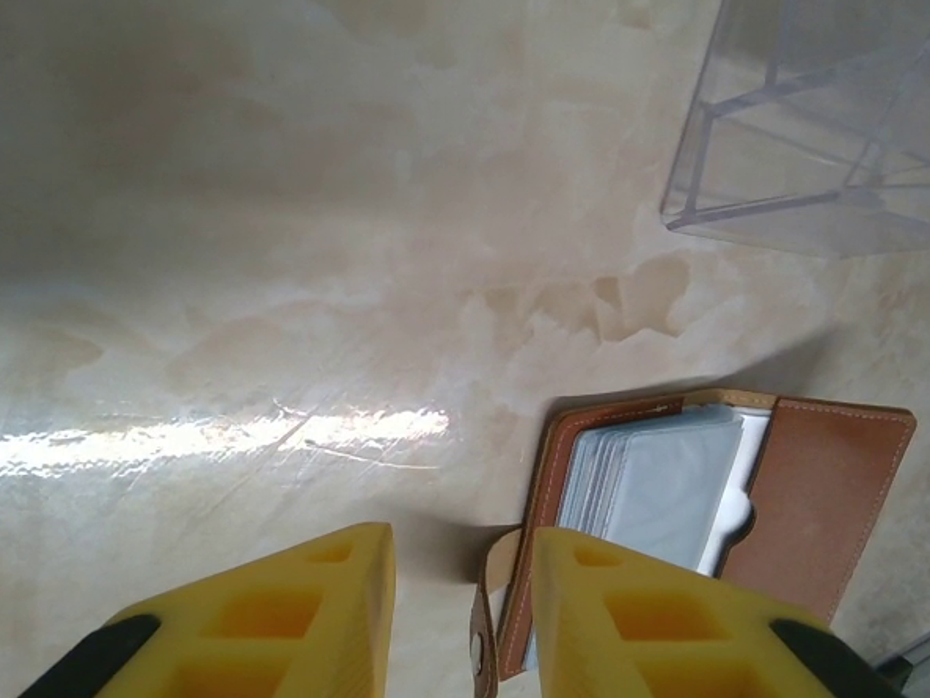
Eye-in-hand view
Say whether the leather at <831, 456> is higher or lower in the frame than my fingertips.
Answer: The leather at <831, 456> is higher in the frame.
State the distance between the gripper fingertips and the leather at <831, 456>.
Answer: Around 7.7 in to the leather at <831, 456>.
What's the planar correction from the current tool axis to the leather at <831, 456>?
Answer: You'd move 5.5 in right and 2.9 in down.
